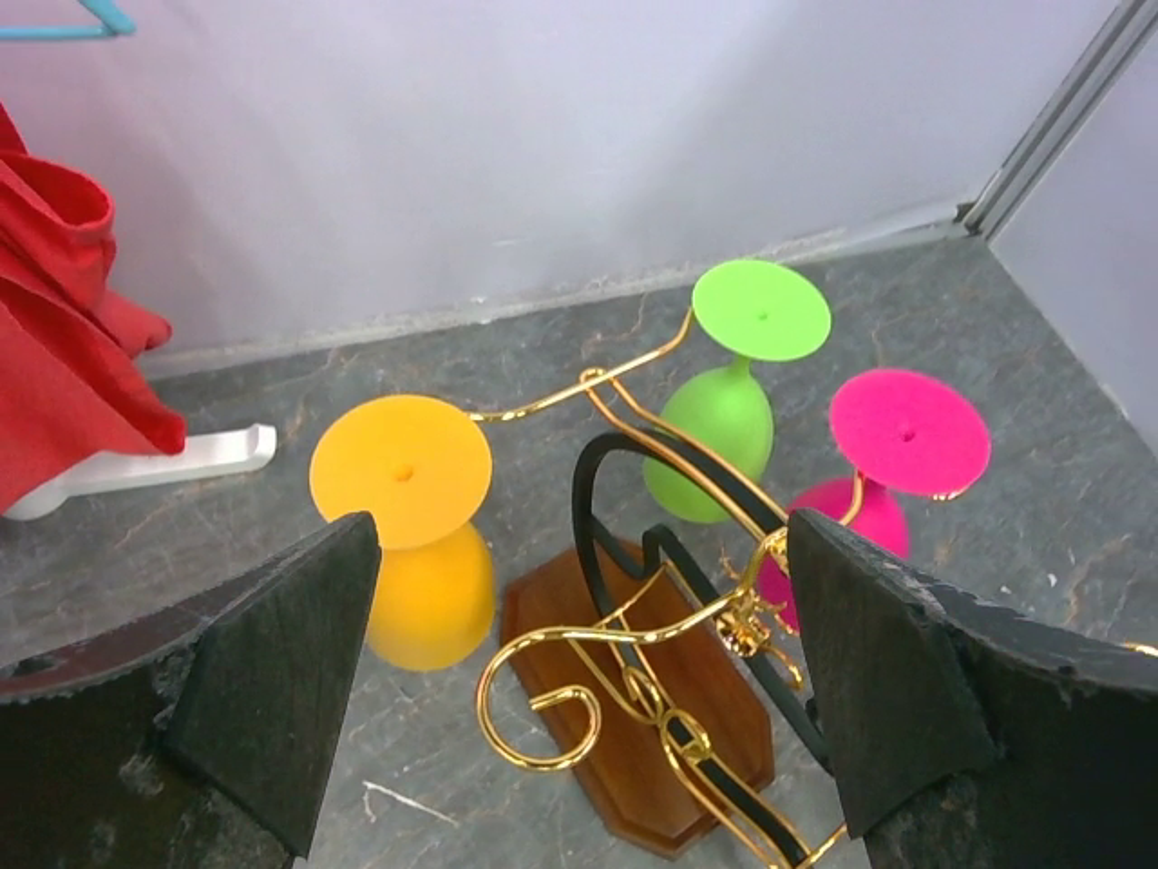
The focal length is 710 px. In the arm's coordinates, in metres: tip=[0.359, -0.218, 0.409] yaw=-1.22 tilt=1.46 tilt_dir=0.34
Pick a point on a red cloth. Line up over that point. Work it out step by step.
Red cloth: at (78, 399)
Going straight down, the gripper lands at: (525, 777)
Gap right in the picture ~ -0.275 m
Gap up in the picture ~ 0.176 m
Picture right, in the arm's axes = (cos(yaw), sin(yaw)) = (cos(-1.22), sin(-1.22)) = (0.344, -0.939)
Picture up, in the arm's axes = (-sin(yaw), cos(yaw)) = (0.939, 0.344)
Move = gap right * picture right + gap up * picture up = -0.275 * (0.344, -0.939) + 0.176 * (0.939, 0.344) = (0.071, 0.319) m
Target = tip + move = (0.359, -0.218) + (0.071, 0.319) = (0.430, 0.101) m
Distance to move = sqrt(0.071**2 + 0.319**2) = 0.327 m
Lined up before moving (within 0.02 m)? 0.327 >= 0.02, so no
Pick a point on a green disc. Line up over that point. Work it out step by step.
Green disc: at (757, 306)
Going straight down, the gripper lands at: (525, 777)
Gap right in the picture ~ 0.110 m
Gap up in the picture ~ 0.204 m
Picture right, in the arm's axes = (cos(yaw), sin(yaw)) = (cos(-1.22), sin(-1.22)) = (0.344, -0.939)
Picture up, in the arm's axes = (-sin(yaw), cos(yaw)) = (0.939, 0.344)
Move = gap right * picture right + gap up * picture up = 0.110 * (0.344, -0.939) + 0.204 * (0.939, 0.344) = (0.229, -0.033) m
Target = tip + move = (0.359, -0.218) + (0.229, -0.033) = (0.588, -0.251) m
Distance to move = sqrt(0.229**2 + (-0.033)**2) = 0.231 m
Lined up before moving (within 0.02 m)? 0.231 >= 0.02, so no
